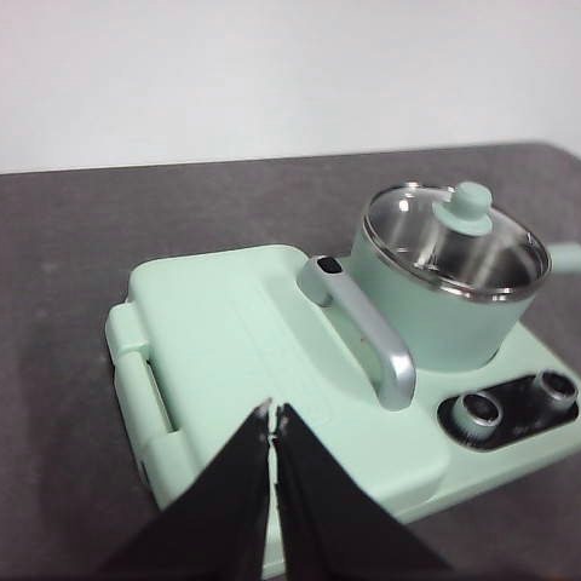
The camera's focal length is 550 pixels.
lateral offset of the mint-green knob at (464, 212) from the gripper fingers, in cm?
15.1cm to the right

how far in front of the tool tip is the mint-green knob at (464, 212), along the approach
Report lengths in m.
0.329m

